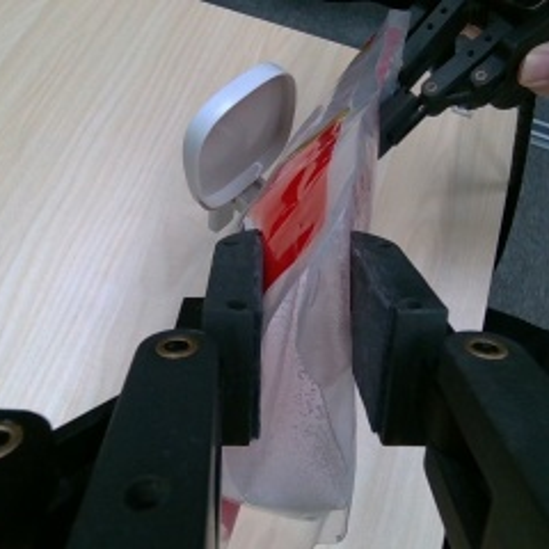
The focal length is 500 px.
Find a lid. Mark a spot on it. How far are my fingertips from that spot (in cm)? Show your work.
Where the fingertips would meet: at (314, 283), depth ≈ 11.2 cm
Lid: at (239, 131), depth ≈ 26.2 cm
Forward = object depth − fingertip depth = 26.2 − 11.2 = 15.0 cm
Right of the fingertips ≈ -2.6 cm
Down from the fingertips ≈ -7.8 cm
Distance = √(forward² + right² + down²) = √(15.0² + (-2.6)² + (-7.8)²) = 17.1 cm
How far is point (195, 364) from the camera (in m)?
0.07
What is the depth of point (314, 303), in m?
0.10
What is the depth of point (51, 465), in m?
0.06
